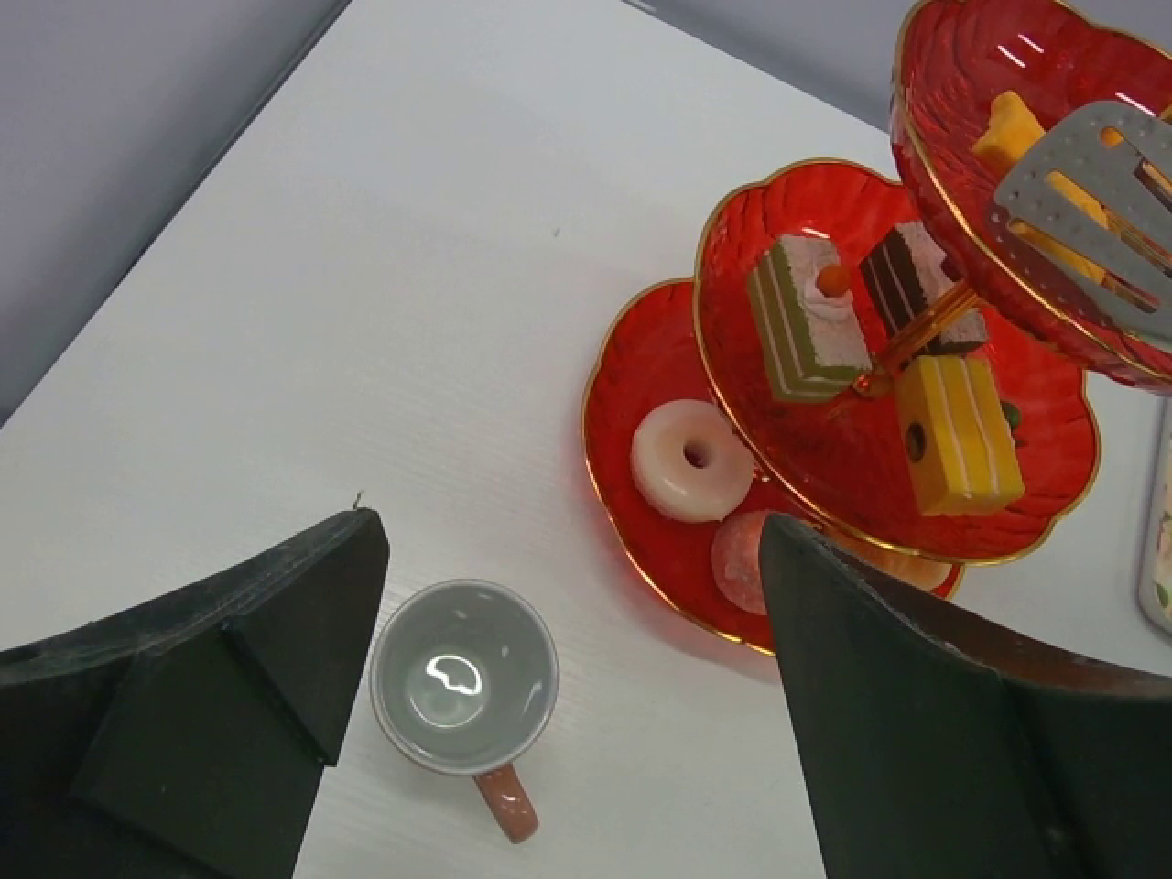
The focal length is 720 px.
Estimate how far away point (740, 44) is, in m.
0.592
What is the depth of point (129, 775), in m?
0.068
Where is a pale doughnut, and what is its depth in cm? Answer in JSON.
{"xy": [689, 462], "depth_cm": 39.5}
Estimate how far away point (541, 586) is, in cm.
36.7
